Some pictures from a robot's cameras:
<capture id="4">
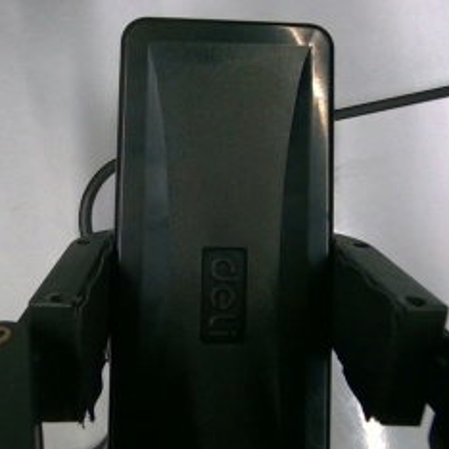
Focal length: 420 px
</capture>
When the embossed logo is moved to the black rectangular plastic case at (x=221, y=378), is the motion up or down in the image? down
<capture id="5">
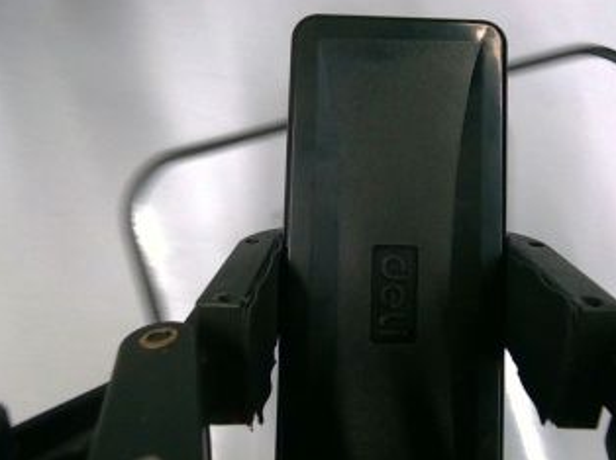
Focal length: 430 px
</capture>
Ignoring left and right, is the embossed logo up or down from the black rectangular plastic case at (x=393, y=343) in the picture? up
